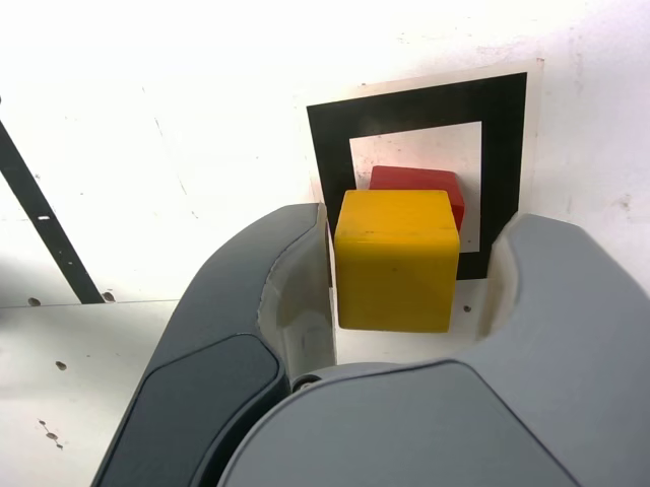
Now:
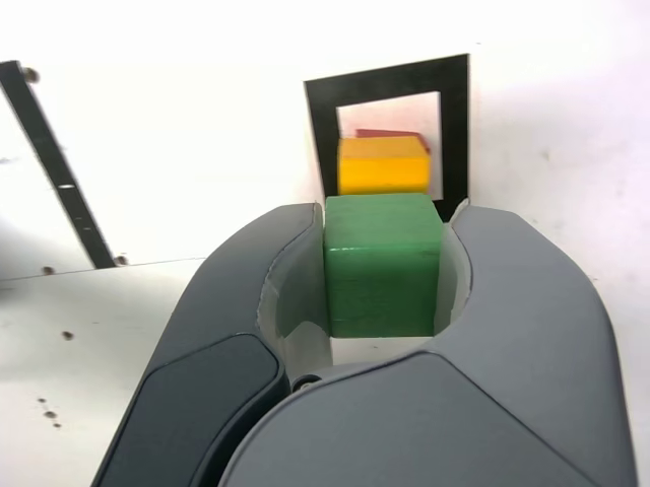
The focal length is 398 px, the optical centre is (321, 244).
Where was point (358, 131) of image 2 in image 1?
[375, 169]
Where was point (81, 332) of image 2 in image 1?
[74, 363]
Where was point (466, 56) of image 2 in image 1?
[523, 75]
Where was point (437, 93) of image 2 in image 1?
[478, 124]
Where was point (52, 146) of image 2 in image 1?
[23, 174]
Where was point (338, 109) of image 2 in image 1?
[352, 141]
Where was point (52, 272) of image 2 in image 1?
[38, 304]
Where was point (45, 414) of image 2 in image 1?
[46, 435]
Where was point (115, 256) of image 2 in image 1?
[102, 292]
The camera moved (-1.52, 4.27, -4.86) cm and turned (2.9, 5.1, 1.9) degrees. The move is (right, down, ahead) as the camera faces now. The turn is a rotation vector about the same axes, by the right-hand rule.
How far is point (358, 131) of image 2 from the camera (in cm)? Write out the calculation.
Match in image 1: (375, 169)
Lens distortion: small
Corrected for the turn = (375, 169) rotated by (-2.9, -5.1, -1.9) degrees = (337, 189)
Shift in y = 189 − 131 = 58 px
Pixels from centre = 189 − 244 = -55 px
Depth = (focal length × move down − pixels from centre × move ahead) / shift = (398 × 4.27 − (-55) × (-4.86)) / 58 = (1699.46 − 267.3) / 58 = 1432.16 / 58 = 24.7 cm
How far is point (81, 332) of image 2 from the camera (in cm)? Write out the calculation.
Match in image 1: (74, 363)
Lens distortion: small
Corrected for the turn = (74, 363) rotated by (-2.9, -5.1, -1.9) degrees = (22, 403)
Shift in y = 403 − 332 = 71 px
Pixels from centre = 403 − 244 = 159 px
Depth = (focal length × move down − pixels from centre × move ahead) / shift = (398 × 4.27 − 159 × (-4.86)) / 71 = (1699.46 − (-772.74)) / 71 = 2472.2 / 71 = 34.8 cm
